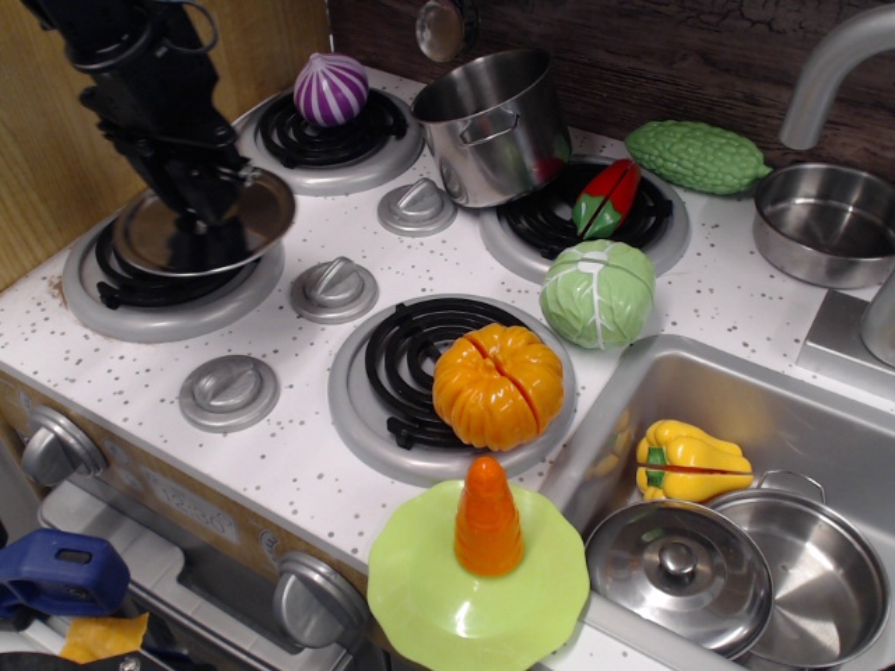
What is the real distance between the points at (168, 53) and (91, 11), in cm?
4.2
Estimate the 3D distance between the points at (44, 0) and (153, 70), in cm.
5.3
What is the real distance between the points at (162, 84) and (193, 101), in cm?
2.1
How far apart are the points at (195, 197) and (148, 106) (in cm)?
5.5
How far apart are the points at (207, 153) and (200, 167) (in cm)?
0.8
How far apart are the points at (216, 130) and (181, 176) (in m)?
0.037
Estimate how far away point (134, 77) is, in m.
0.378
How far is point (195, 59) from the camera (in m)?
0.404
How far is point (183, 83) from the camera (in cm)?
40.4
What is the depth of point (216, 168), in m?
0.414
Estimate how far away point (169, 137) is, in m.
0.401
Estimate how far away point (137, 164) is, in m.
0.435
